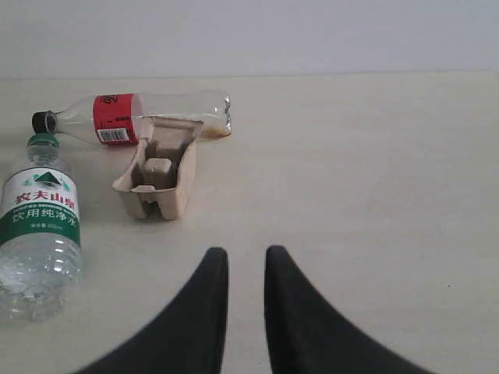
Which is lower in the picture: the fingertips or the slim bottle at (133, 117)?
The fingertips are lower in the picture.
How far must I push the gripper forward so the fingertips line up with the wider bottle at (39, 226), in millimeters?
168 mm along the approach axis.
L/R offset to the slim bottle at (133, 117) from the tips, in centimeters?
Should be 13.4 cm to the left.
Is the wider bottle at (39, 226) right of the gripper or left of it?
From what I can see, left.
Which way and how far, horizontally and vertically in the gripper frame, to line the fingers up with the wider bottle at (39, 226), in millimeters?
Move the gripper 160 mm to the left and 74 mm down.
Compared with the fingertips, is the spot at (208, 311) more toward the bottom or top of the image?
The spot at (208, 311) is nearer the bottom of the image than the fingertips.
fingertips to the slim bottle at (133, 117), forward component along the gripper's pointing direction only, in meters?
Around 0.360 m to go.
